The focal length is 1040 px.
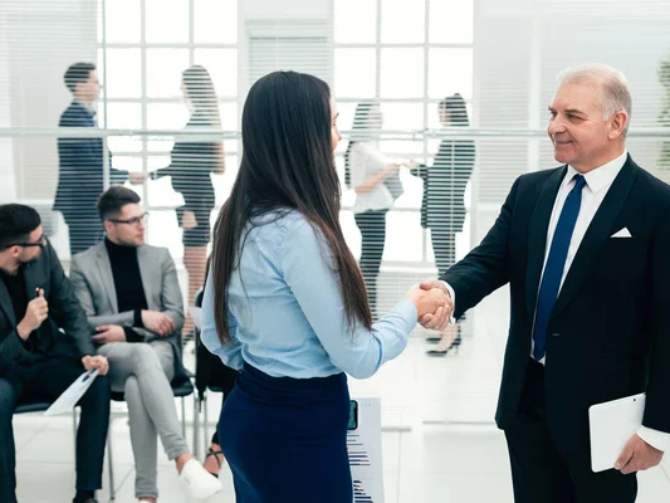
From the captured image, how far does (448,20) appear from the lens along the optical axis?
496cm

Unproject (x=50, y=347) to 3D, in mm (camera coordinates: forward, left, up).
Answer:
(4291, 1169, -396)

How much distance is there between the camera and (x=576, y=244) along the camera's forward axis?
251 centimetres

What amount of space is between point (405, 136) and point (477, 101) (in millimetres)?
382

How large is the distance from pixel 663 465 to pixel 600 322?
2476mm

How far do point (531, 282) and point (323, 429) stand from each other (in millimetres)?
660

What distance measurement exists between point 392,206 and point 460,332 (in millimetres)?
711

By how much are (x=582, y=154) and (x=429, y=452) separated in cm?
265

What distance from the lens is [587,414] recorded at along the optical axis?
8.21 feet

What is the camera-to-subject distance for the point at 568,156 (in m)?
2.50

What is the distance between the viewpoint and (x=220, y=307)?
2.31 meters

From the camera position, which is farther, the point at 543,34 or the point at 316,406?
the point at 543,34

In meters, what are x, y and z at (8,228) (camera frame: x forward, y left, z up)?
(4.12, 1.29, 0.09)

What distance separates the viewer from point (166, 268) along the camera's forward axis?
467 centimetres

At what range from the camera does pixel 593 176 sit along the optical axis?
2521 millimetres

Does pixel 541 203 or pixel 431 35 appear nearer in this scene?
pixel 541 203

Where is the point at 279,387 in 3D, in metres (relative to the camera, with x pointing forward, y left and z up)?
(2.27, 0.12, -0.30)

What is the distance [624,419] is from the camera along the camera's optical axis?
97.2 inches

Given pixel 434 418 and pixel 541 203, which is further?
pixel 434 418

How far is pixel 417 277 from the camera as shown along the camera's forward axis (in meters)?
5.18

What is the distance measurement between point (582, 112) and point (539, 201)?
0.26 metres
